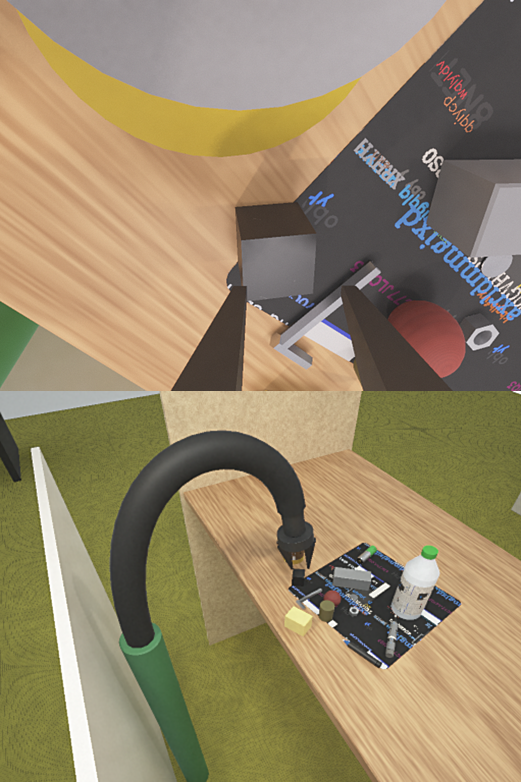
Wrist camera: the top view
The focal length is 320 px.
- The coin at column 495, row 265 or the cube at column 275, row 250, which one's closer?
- the cube
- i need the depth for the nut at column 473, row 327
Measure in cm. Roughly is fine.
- 20 centimeters
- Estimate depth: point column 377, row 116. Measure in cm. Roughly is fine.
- 14 centimeters
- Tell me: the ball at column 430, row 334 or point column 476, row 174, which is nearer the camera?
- point column 476, row 174
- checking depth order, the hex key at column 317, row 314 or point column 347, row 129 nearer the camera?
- point column 347, row 129
